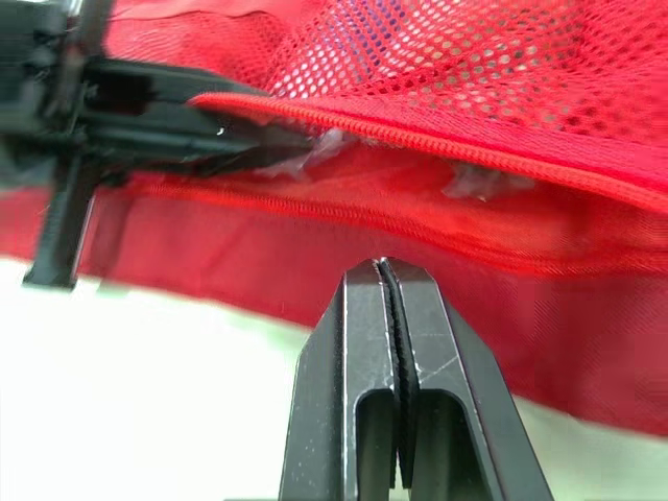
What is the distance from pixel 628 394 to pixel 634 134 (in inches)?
2.29

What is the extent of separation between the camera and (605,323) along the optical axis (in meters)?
0.087

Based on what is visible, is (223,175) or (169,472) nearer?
(169,472)

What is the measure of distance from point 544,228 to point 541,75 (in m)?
0.043

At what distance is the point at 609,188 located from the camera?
2.98 inches

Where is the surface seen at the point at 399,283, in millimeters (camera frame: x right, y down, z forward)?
(12, 6, 76)

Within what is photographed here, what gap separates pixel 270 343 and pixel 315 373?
0.057 m

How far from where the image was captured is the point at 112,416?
0.394 ft

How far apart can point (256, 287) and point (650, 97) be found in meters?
0.113

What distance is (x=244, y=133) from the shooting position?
0.132 meters

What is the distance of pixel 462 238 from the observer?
0.351 ft

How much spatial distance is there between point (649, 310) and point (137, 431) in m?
0.131

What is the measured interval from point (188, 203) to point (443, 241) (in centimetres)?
9.0

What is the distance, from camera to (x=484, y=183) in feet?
0.371

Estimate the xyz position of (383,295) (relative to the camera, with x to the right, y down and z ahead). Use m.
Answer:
(0.009, 0.008, 0.073)

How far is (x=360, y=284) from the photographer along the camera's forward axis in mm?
76

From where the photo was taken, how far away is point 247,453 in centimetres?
10.6

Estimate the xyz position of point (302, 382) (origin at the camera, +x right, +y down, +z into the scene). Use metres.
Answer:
(-0.005, 0.020, 0.061)

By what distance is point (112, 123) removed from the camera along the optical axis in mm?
127

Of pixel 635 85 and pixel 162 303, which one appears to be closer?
pixel 635 85
